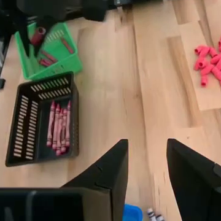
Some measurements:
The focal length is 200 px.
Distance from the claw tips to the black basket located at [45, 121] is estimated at 33 centimeters.
